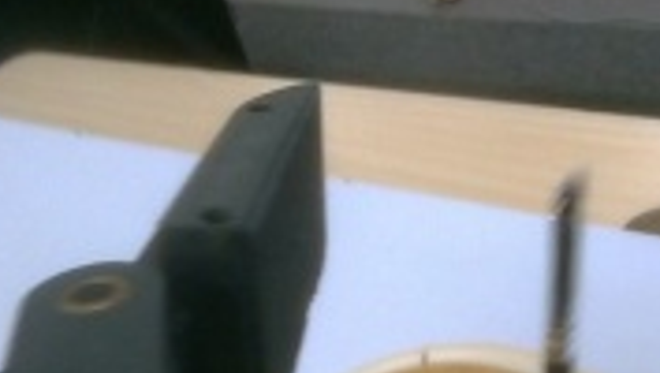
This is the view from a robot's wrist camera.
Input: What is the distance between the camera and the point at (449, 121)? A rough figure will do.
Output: 43 centimetres
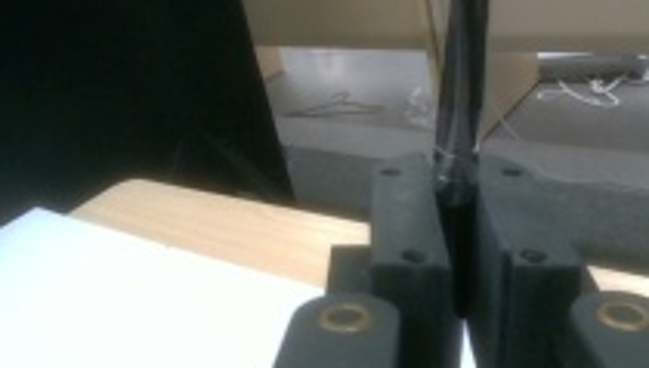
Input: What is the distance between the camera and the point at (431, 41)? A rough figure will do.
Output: 169 centimetres
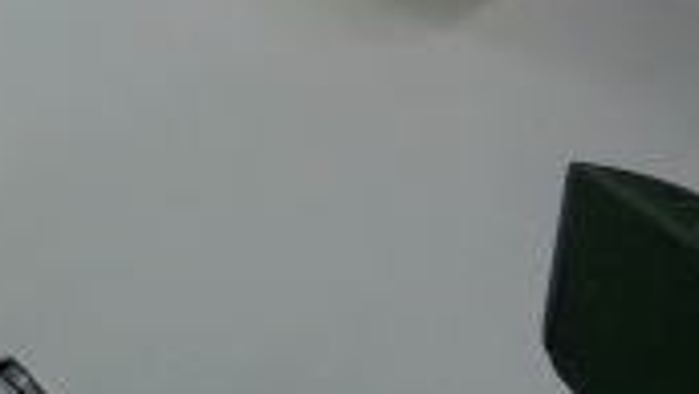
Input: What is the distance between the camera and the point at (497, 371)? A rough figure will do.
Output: 24 centimetres
